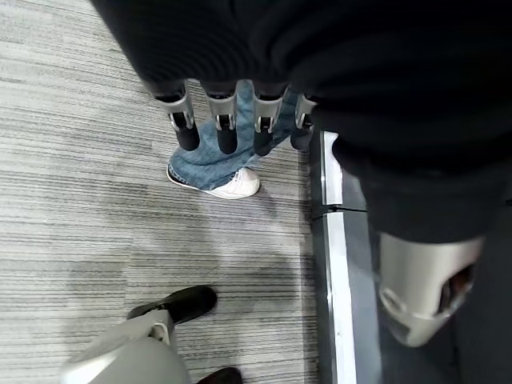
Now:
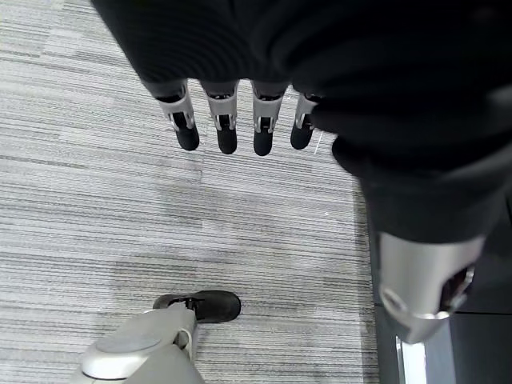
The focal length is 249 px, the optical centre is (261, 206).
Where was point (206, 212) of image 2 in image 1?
[155, 134]
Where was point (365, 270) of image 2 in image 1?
[306, 192]
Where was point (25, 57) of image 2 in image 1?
out of view
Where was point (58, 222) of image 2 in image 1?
out of view
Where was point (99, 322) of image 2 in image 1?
[46, 232]
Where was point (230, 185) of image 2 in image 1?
hidden
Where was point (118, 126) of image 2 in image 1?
[57, 43]
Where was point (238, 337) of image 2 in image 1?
[189, 246]
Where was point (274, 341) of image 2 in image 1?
[223, 249]
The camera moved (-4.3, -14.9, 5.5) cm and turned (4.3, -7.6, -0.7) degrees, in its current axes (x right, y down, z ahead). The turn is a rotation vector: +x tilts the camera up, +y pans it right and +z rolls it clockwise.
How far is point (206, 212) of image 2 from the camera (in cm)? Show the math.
Match in image 1: (155, 134)
Lens distortion: small
Without the rotation = (155, 134) rotated by (-4.3, 7.6, 0.7) degrees = (194, 156)
Disparity in y = 156 - 212 = -56 px
Pixels from centre = 156 - 206 = -50 px
Depth = (focal length * move down - pixels from centre * move ahead) / disparity = (249 * (-14.9) - (-50) * 5.5) / (-56) = (-3710.1 - (-275)) / (-56) = -3435.1 / (-56) = 61.3 cm
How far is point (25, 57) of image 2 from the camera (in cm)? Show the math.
Match in image 1: out of view, so can't triangulate
Depth: about 64.1 cm
